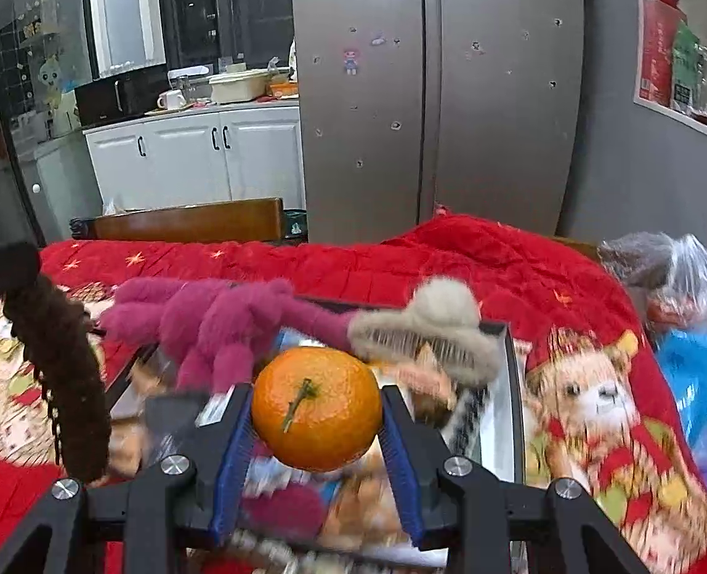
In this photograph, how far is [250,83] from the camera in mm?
1519

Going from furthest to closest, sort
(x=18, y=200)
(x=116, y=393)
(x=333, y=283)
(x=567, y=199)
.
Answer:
(x=18, y=200), (x=567, y=199), (x=333, y=283), (x=116, y=393)

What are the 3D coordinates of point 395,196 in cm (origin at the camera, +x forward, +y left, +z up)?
(122.7, -14.3, 29.9)

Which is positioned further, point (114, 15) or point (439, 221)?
point (114, 15)

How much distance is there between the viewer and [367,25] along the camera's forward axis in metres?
0.91

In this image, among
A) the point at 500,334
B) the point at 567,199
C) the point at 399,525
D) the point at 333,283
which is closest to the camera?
the point at 399,525

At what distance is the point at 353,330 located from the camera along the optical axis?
291 millimetres

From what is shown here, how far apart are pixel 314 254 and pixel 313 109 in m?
0.80

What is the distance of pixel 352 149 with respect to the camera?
115.1 centimetres

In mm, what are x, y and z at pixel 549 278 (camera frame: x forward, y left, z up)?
(427, -244, 11)

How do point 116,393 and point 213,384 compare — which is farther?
point 116,393

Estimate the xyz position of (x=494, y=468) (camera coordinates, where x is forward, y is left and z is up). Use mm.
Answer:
(234, -103, -127)

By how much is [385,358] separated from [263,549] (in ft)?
0.54

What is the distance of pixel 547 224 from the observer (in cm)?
118.4

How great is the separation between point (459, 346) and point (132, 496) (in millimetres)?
239

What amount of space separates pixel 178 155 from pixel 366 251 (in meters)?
1.55

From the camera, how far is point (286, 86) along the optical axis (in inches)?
60.55

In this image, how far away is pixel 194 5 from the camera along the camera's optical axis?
1.57 metres

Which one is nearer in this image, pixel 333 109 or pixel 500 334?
pixel 500 334

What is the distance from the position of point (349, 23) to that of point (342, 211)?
0.63 m

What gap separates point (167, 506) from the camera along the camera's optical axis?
5.7 centimetres

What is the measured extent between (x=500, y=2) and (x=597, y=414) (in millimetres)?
1092

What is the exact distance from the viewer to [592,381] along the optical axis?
27.9cm
